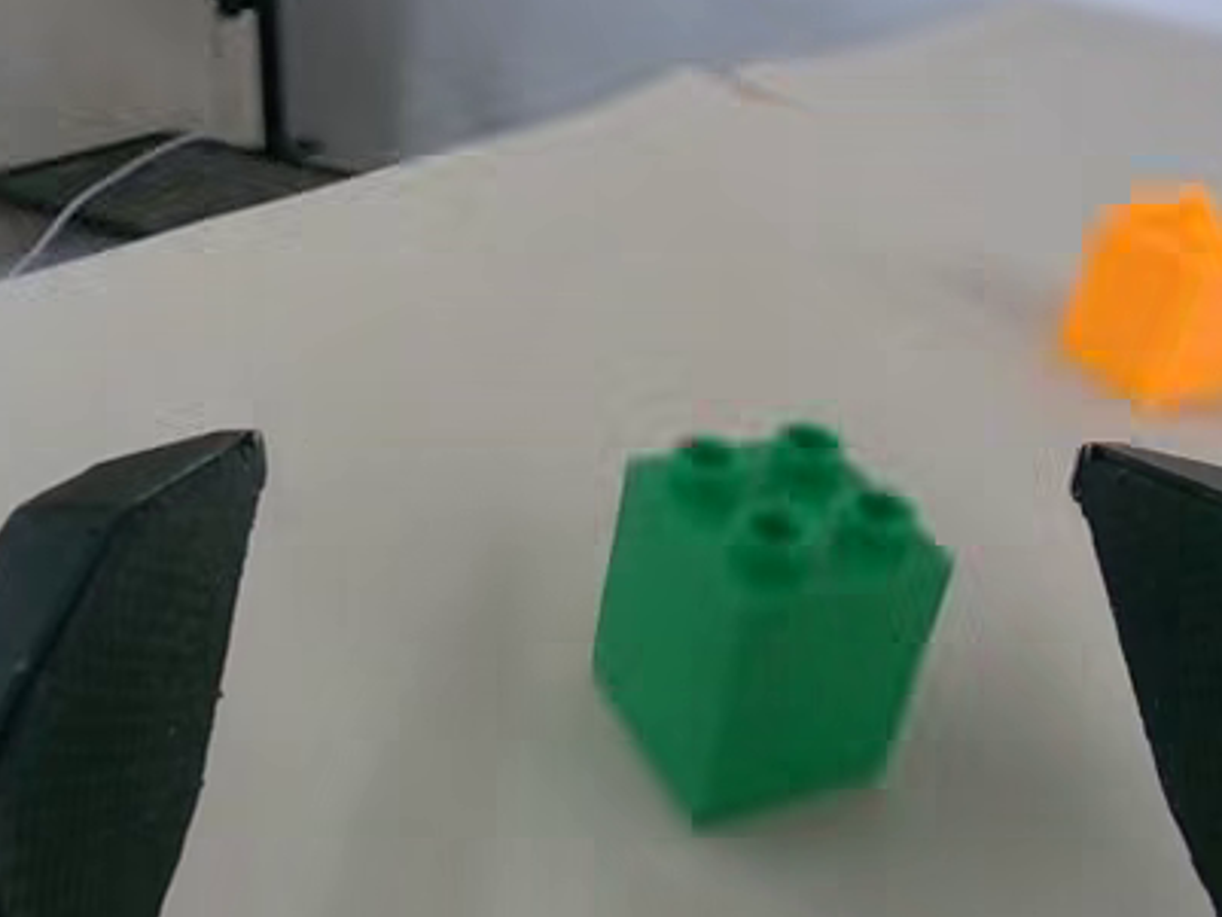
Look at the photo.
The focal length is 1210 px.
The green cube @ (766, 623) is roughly 1.6 inches across.
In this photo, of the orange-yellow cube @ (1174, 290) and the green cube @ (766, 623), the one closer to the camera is the green cube.
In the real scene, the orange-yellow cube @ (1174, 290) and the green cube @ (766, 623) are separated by 6.5 inches, point to point.
